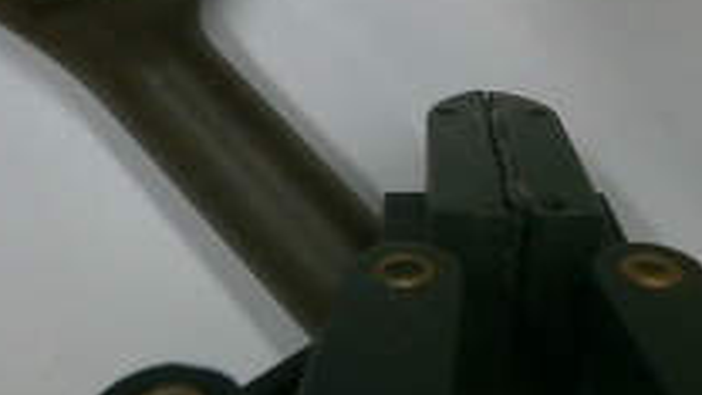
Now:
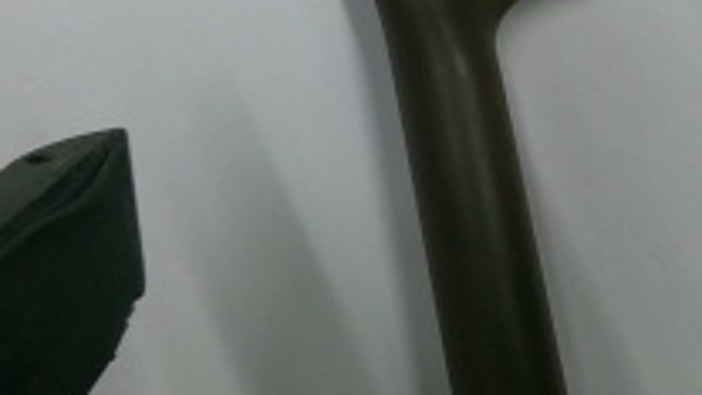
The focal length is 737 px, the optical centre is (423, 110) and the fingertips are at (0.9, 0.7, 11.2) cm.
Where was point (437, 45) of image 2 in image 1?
[141, 61]
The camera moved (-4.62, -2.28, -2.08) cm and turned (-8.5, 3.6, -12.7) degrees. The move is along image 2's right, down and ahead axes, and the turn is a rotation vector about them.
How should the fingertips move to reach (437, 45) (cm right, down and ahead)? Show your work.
Same point in image 1: (141, 61)
Lens distortion: small
Corrected for the turn = (141, 61) rotated by (8.5, -3.6, 12.7) degrees = (109, -123)
Parallax in x = 109 - 437 = -328 px
Pixels from centre = 109 - 423 = -314 px
Depth = (focal length × move right - pixels from centre × move ahead) / parallax = (737 × (-4.62) - (-314) × (-2.08)) / (-328) = (-3404.94 - 653.12) / (-328) = -4058.06 / (-328) = 12.4 cm
Right of the camera = (x - centre x) × depth / focal length = (437 - 423) × 12.4 / 737 = 0.2 cm
Down from the camera = (y - centre y) × depth / focal length = (45 - 110) × 12.4 / 737 = -1.1 cm
Offset = (right, down, depth) - fingertips = (0.2, -1.1, 12.4) - (0.9, 0.7, 11.2) = (-0.7, -1.8, 1.2) cm
Is that point where the fingertips would close? no
